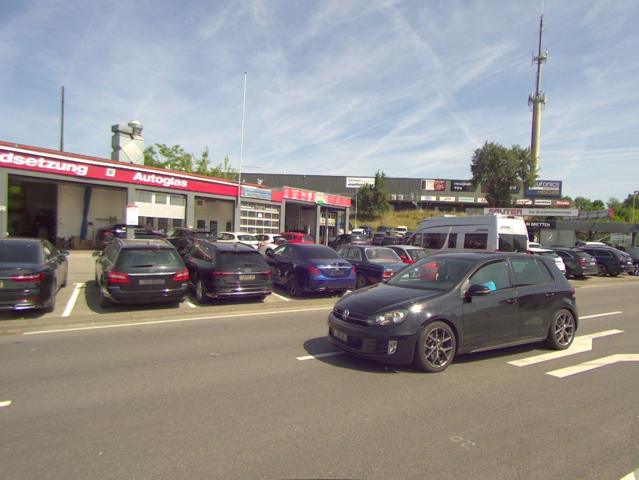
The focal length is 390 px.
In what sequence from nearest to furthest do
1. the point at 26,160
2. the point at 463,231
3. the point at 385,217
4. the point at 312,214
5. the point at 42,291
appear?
the point at 42,291
the point at 463,231
the point at 26,160
the point at 312,214
the point at 385,217

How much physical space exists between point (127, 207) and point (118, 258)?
48.6 ft

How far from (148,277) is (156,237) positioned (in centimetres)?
190

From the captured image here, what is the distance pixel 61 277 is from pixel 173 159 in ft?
122

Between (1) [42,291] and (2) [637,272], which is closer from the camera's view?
(1) [42,291]

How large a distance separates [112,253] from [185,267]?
1535 millimetres

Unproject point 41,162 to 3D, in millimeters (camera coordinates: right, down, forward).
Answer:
(-12939, -3464, 18559)

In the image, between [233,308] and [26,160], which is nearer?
[233,308]

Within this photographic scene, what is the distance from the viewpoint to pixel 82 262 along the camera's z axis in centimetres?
1657

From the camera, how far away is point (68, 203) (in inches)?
980

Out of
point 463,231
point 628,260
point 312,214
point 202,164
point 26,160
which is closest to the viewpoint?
point 463,231

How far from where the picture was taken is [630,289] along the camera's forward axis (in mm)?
13958

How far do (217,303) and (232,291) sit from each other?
0.47m

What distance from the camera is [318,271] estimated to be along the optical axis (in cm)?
1068

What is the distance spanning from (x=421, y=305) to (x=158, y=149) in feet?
155

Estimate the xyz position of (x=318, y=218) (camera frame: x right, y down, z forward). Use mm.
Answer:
(-31, -2309, 43603)

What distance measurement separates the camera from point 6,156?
1753 cm

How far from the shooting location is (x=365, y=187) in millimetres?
71846

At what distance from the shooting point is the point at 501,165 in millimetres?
59165

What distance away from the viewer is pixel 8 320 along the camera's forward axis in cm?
707

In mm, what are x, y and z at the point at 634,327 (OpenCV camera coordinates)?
(5930, 1583, 7291)

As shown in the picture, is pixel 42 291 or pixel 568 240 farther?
pixel 568 240

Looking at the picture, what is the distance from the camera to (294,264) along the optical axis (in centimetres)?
1108
